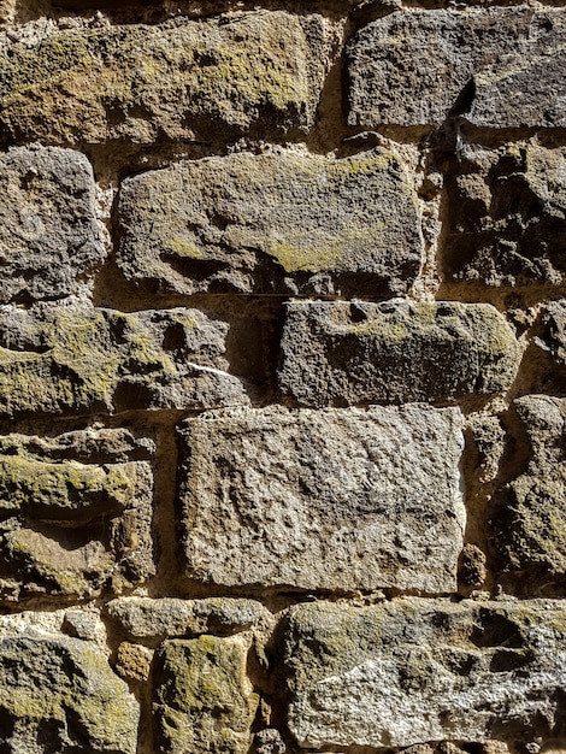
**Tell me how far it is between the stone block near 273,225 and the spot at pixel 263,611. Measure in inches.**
17.9 in

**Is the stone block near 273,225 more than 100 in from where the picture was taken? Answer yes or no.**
No

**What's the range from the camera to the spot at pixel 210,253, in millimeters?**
1531 mm

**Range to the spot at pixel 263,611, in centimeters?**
153.8 cm

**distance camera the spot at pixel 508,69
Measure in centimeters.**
156.9 cm

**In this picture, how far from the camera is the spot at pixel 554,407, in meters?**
1.571 m

